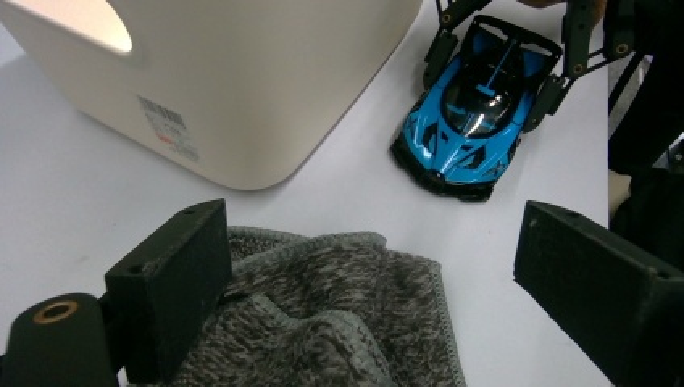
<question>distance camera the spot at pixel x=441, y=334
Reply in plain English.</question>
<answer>The distance from the camera to the spot at pixel x=441, y=334 is 6.3 inches.</answer>
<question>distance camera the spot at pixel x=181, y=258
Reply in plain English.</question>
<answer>The distance from the camera to the spot at pixel x=181, y=258 is 2.8 inches.</answer>
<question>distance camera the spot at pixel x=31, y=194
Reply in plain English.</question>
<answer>The distance from the camera to the spot at pixel x=31, y=194 is 7.7 inches.</answer>
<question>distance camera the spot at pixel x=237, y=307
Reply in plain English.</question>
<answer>The distance from the camera to the spot at pixel x=237, y=307 is 5.7 inches.</answer>
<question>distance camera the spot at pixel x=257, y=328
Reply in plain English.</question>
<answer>The distance from the camera to the spot at pixel x=257, y=328 is 5.7 inches.</answer>
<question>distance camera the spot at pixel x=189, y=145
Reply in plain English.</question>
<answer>The distance from the camera to the spot at pixel x=189, y=145 is 6.6 inches.</answer>
